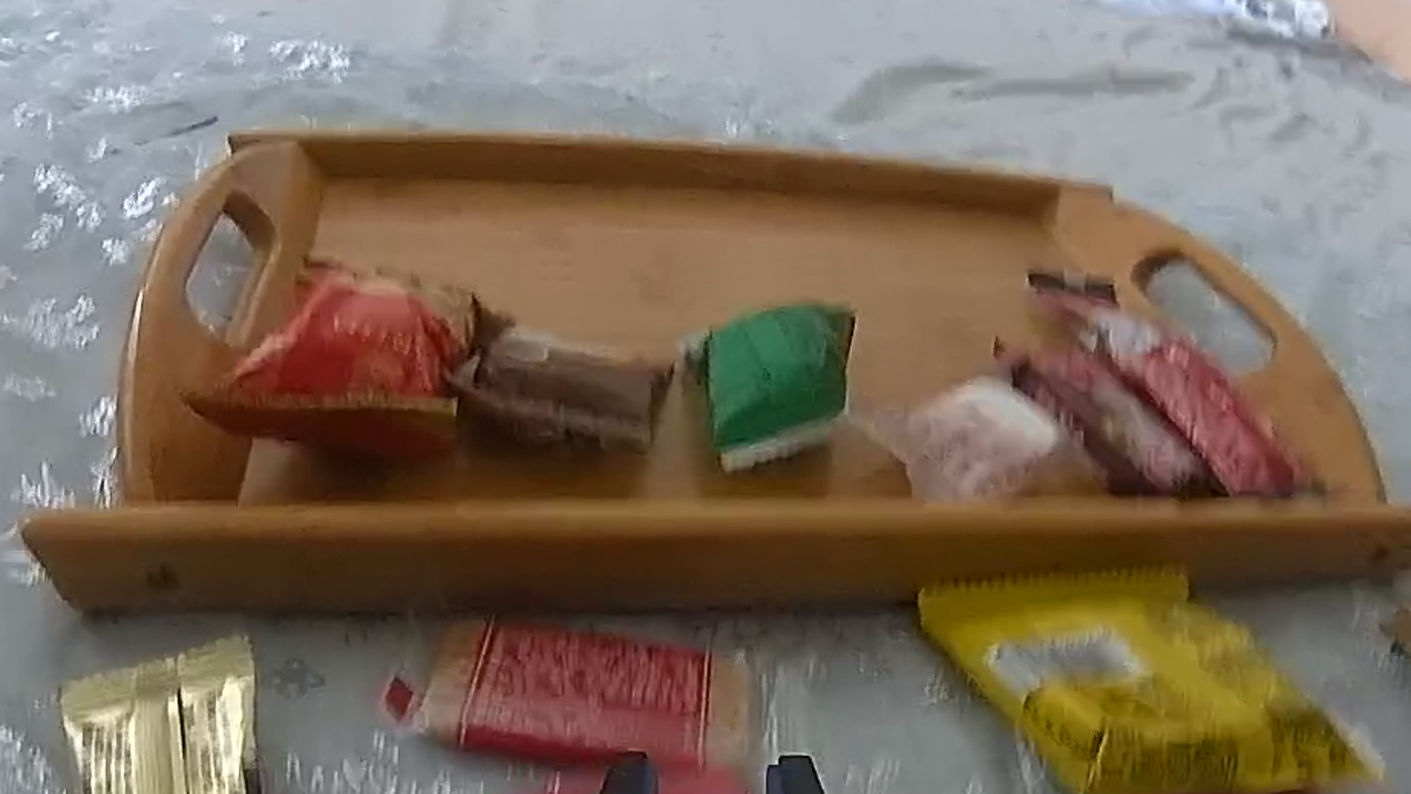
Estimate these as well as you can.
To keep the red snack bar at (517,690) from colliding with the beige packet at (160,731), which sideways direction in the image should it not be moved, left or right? Left
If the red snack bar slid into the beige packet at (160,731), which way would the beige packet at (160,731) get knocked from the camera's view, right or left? Left
